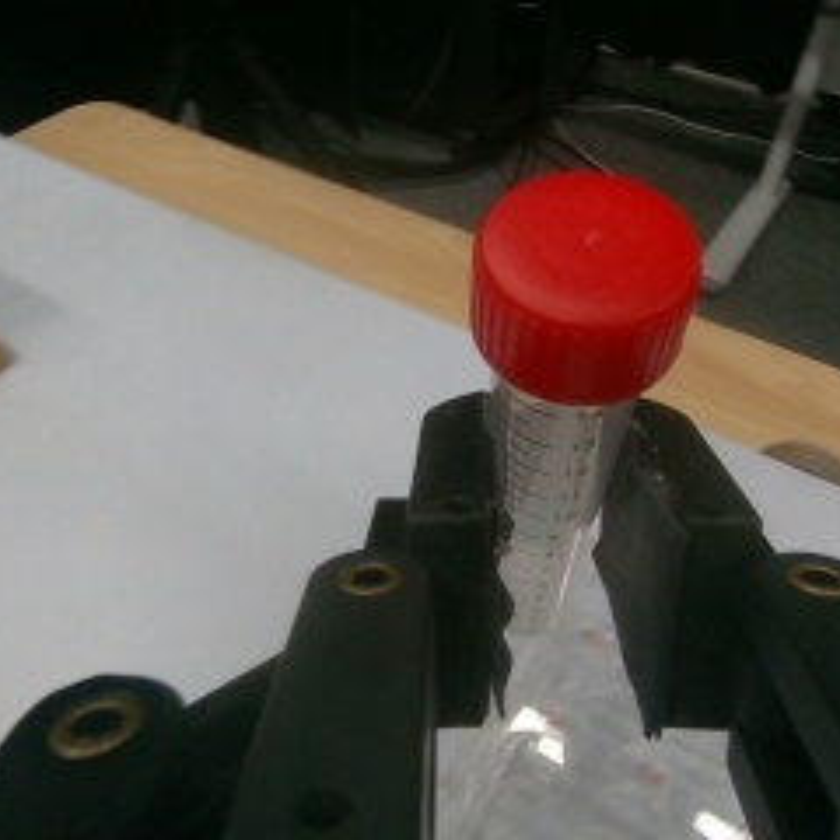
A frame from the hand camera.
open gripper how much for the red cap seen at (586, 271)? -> 0.6 in
